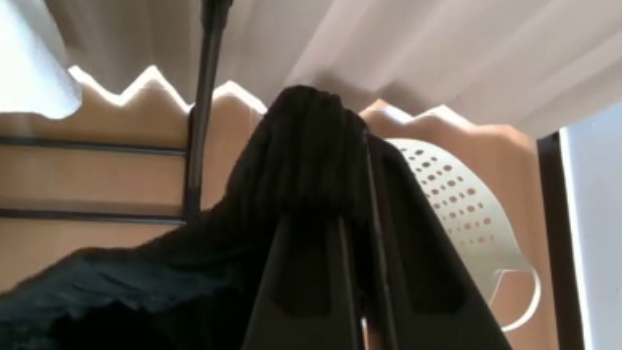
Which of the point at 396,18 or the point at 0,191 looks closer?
the point at 396,18

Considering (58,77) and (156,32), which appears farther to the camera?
(156,32)

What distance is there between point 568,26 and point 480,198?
0.374 metres

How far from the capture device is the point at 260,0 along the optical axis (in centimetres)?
95.5

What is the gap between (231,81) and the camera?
4.247 feet

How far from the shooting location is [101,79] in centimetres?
114.6

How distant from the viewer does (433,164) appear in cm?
112.6

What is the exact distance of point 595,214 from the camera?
1.321 meters

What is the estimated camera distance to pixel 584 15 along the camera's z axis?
91.3cm

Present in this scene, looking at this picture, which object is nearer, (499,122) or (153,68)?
(153,68)

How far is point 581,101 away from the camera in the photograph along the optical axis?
1.279 metres

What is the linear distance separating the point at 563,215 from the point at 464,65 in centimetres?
58.8

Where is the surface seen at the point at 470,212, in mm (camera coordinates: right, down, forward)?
(351, 82, 1141)

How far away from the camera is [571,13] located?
90.7 cm

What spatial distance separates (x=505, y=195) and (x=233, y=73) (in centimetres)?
82.8

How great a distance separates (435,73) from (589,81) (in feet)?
1.193

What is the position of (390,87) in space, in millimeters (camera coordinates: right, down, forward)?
(186, -203, 1208)

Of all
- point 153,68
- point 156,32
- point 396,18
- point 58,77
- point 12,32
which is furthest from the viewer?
point 153,68

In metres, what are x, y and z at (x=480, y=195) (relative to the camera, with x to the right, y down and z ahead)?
(0.359, 0.042, 1.101)

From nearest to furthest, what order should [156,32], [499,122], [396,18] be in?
[396,18] < [156,32] < [499,122]

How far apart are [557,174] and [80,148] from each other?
125.0 cm

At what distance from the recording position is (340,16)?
35.67 inches

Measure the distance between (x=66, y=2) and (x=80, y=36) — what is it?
117mm
